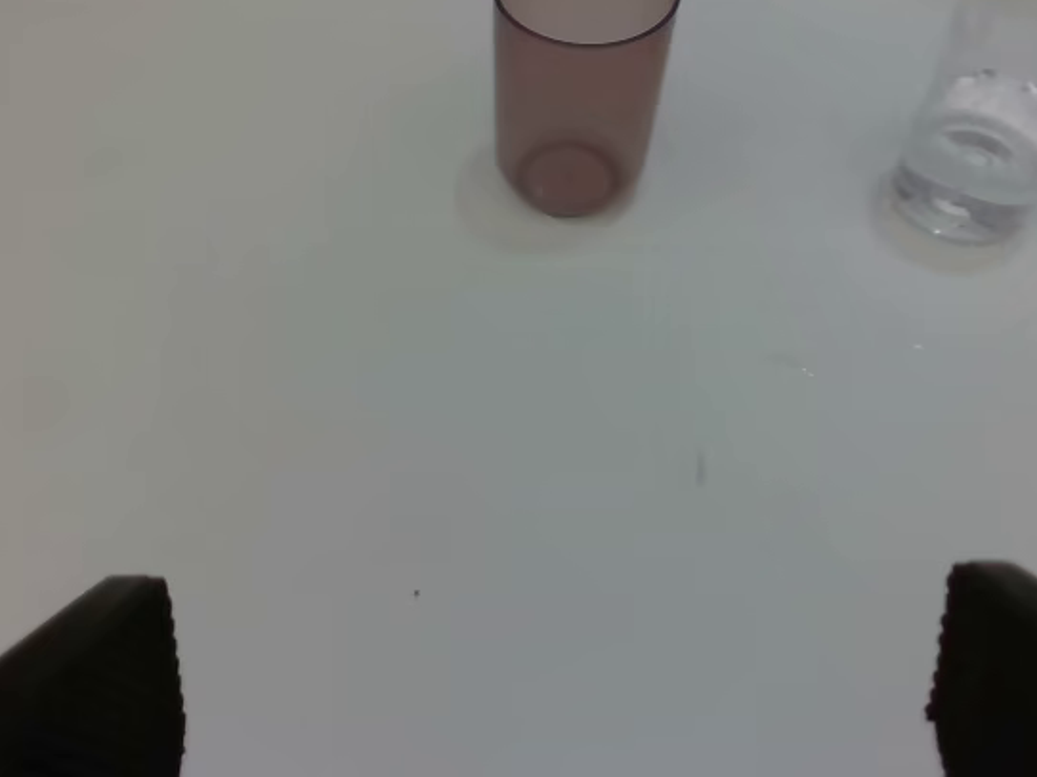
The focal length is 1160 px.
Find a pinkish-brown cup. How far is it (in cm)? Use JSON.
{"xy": [583, 73], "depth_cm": 39.3}
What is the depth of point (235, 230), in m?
0.451
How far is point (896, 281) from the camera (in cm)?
44.6
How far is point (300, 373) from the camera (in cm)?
41.0
